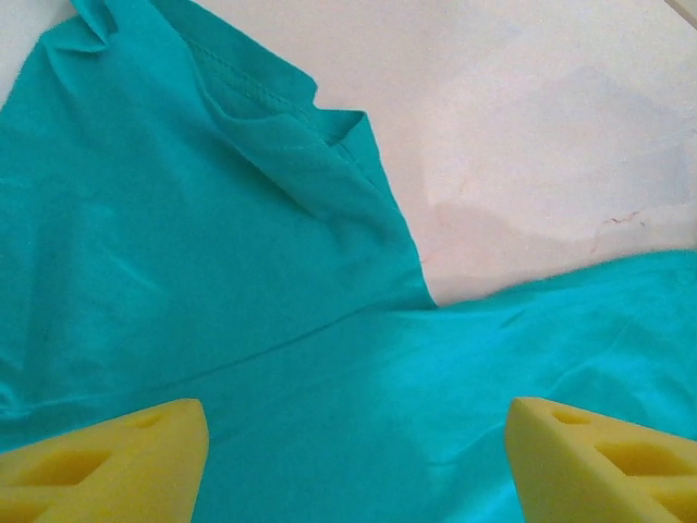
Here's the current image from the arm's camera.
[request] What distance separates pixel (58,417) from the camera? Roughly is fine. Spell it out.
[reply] twelve centimetres
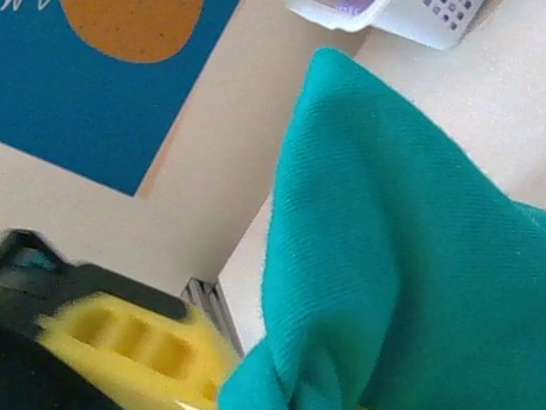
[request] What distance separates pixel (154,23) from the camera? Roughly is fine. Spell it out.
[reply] sixty-four centimetres
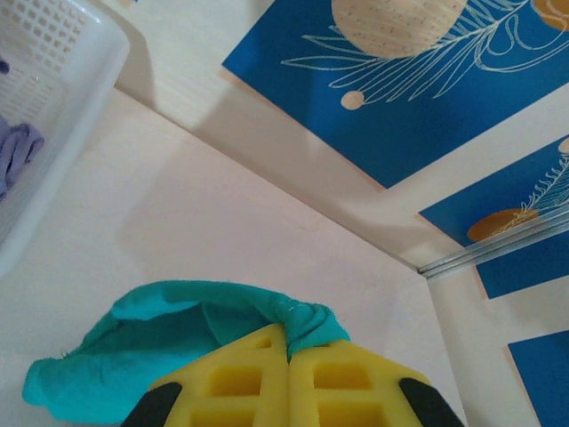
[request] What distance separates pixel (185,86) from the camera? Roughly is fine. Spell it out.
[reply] fifty-one centimetres
